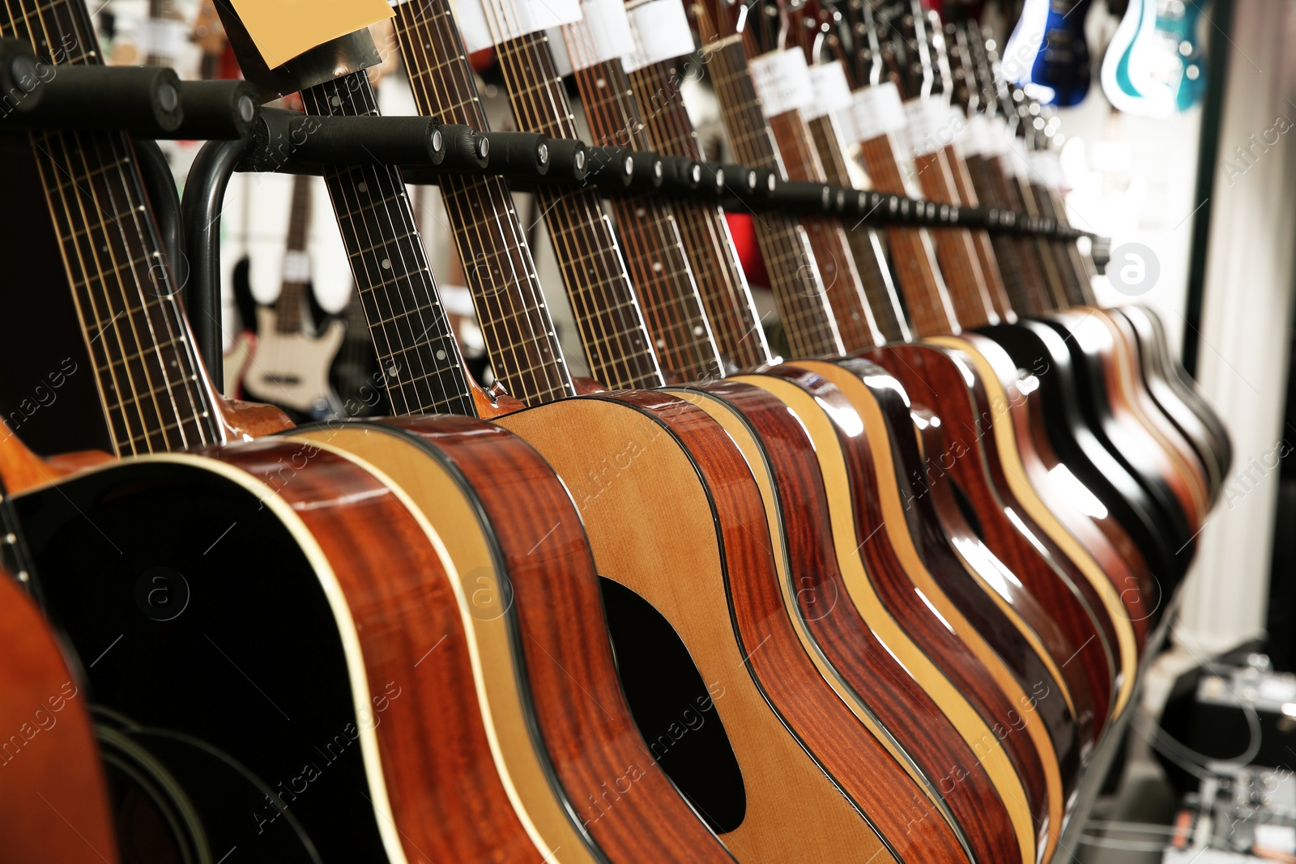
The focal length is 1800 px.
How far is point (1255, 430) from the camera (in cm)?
541.1
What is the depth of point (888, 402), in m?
2.045
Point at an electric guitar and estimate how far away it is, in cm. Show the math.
Position in the image: (292, 336)
Edge pixels: (295, 410), (300, 175)
Apparent size = √((300 - 295)² + (410 - 175)²) = 235 px
True size ≈ 58.8 cm
Distance from the camera = focal length · true size / apparent size = 1800 · 58.8 / 235 = 450.4 cm
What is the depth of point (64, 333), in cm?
160.8
